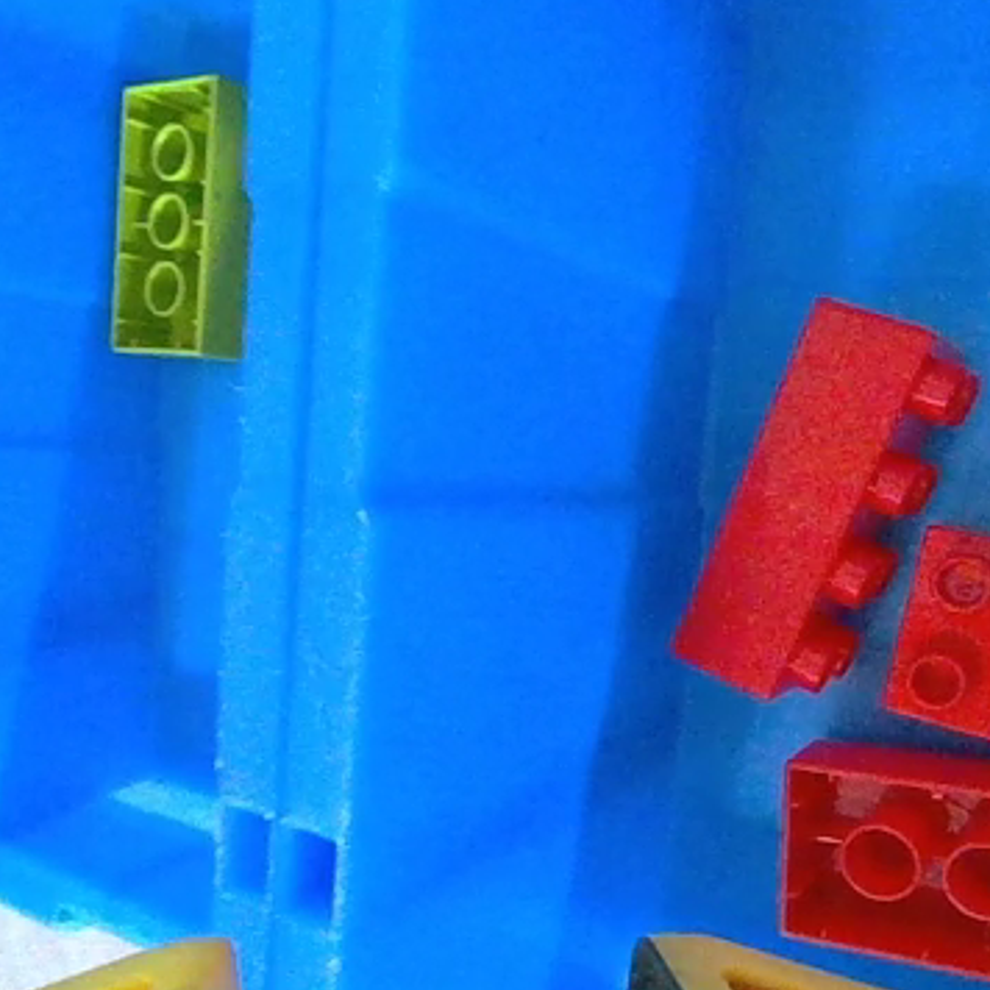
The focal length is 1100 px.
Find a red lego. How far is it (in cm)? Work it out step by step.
Pixel: (799, 560)
Endpoints: (750, 689), (906, 324)
Size in the image = √((906 - 750)² + (689 - 324)²) = 397 px
Real size ≈ 6.3 cm
Distance from the camera = focal length × real size / size in the image = 1100 × 6.3 / 397 = 17.5 cm
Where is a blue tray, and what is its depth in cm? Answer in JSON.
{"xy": [273, 649], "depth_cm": 13.7}
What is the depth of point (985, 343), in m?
0.187
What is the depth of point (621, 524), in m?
0.186
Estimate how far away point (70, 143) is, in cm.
26.2
